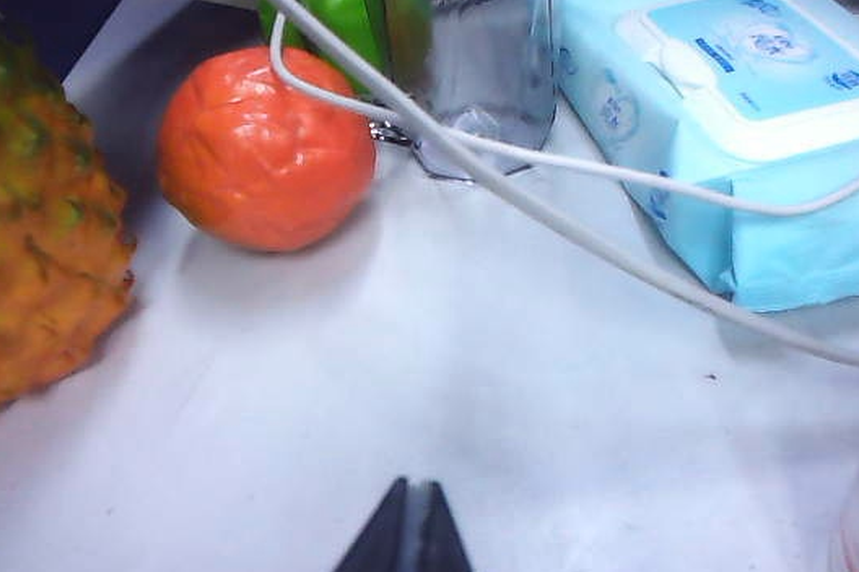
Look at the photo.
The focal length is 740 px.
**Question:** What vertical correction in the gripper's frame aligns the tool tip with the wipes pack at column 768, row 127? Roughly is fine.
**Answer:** 3 cm down

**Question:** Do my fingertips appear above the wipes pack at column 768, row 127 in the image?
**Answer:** no

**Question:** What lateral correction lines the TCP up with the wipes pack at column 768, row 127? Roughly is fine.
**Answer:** 11 cm right

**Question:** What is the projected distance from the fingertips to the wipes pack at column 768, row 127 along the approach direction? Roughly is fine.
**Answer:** 18 cm

